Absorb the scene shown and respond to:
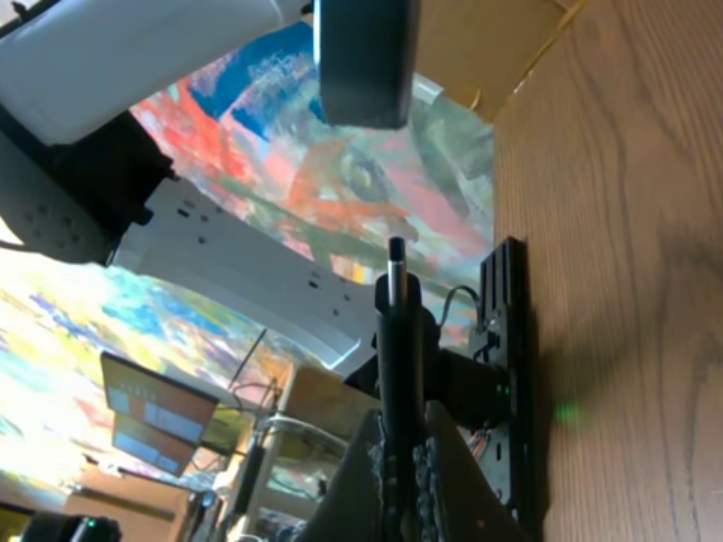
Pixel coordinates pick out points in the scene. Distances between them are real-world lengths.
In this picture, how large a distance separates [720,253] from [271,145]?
2.798ft

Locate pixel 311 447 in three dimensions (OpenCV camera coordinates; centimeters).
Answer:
(-16.2, 58.0, 161.4)

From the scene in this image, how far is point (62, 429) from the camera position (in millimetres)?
2741

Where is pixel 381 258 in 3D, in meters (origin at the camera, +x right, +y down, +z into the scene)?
(0.052, -0.031, 1.188)

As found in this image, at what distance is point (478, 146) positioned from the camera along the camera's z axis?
908 mm

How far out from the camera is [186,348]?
5.901 ft

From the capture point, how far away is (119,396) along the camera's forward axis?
174.8cm

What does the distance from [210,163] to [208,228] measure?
2.576 ft

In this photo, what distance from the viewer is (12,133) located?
0.269 m

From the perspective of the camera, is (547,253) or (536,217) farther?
(536,217)

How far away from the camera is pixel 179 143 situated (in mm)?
1052

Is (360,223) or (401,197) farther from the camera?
(360,223)

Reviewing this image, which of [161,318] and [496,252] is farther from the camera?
[161,318]

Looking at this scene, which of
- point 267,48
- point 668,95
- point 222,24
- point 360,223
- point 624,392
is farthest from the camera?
point 360,223

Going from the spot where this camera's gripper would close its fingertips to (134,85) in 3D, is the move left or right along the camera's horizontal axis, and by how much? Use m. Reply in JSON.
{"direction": "left", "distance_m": 0.121}

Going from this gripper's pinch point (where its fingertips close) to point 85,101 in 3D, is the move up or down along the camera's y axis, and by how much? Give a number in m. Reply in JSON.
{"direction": "up", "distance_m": 0.123}

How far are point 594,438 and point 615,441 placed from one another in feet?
0.065

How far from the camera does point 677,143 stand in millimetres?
386

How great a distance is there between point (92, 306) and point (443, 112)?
142.6cm

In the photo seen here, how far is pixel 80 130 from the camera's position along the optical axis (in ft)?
0.910

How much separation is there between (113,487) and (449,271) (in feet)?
10.624

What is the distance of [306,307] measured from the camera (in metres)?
0.369

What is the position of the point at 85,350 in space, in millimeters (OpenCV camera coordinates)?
(-1077, 310, 1969)

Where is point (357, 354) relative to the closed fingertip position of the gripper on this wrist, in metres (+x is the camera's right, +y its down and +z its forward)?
(-0.008, 0.031, 0.287)

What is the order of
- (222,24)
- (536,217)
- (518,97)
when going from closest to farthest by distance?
(222,24)
(536,217)
(518,97)

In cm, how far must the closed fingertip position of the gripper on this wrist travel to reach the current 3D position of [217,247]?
27.8

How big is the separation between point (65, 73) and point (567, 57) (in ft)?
2.025
